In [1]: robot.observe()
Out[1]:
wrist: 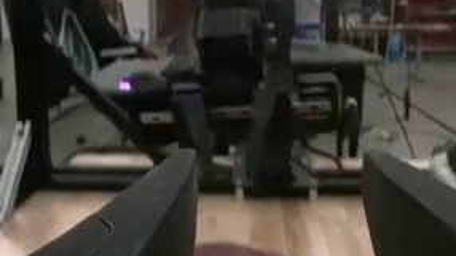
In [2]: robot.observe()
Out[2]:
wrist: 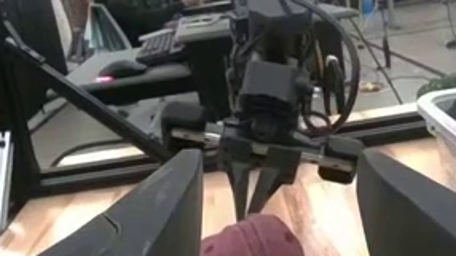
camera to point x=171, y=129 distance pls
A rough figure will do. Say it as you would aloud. Fifty-one centimetres
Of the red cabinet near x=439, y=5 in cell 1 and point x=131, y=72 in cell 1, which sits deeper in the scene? The red cabinet near x=439, y=5 in cell 1
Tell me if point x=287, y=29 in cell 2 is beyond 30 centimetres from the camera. Yep
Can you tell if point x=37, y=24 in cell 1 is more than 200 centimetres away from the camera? Nope
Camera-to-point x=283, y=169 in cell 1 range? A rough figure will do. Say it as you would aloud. Seventy-eight centimetres
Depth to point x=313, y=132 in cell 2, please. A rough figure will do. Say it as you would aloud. Forty-eight centimetres
